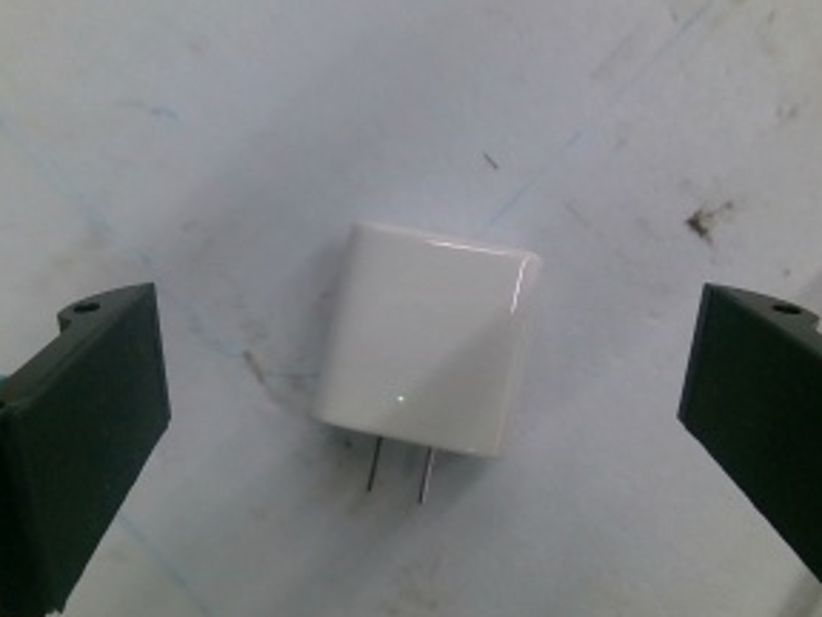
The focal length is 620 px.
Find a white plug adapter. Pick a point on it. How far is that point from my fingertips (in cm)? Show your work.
Where the fingertips would meet: pixel (421, 349), depth ≈ 11.4 cm
White plug adapter: pixel (426, 341), depth ≈ 14.4 cm
Forward = object depth - fingertip depth = 14.4 - 11.4 = 3.0 cm
Right of the fingertips ≈ 0.4 cm
Down from the fingertips ≈ 0.0 cm
Straight-line distance = √(forward² + right² + down²) = √(3.0² + 0.4² + 0.0²) = 3.0 cm
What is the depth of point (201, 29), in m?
0.182
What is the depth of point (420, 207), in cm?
17.2
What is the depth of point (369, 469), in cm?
16.7
